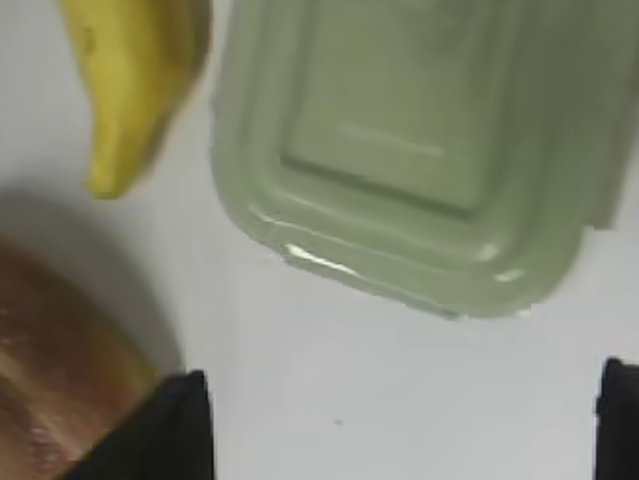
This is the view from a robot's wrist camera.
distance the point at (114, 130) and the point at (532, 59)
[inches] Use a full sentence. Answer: Going straight from the point at (114, 130) to the point at (532, 59) covers 5.5 in.
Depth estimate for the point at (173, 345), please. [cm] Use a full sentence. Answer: Seen from the camera, the point at (173, 345) lies at a depth of 33.0 cm.
